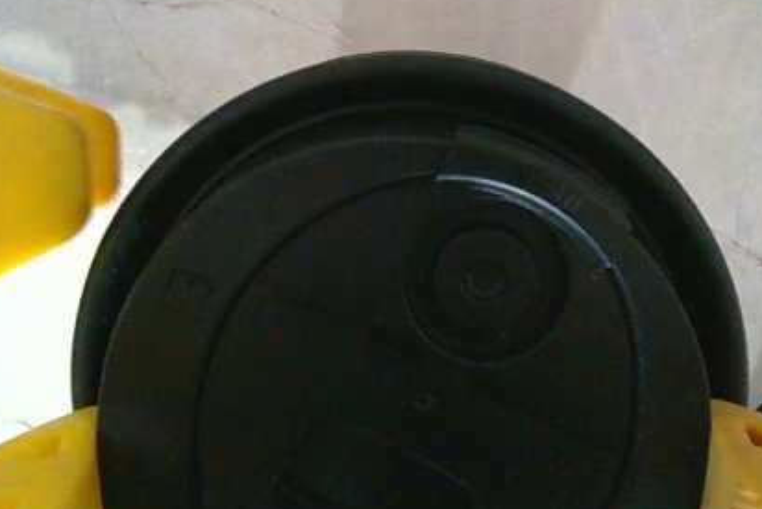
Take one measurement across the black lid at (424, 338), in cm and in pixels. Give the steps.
Actual size: about 8.6 cm
Edges: (78, 338), (740, 338)
Size in pixels = 740 - 78 = 662 px
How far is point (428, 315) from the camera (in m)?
0.081
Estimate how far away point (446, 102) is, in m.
0.091
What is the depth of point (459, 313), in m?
0.080
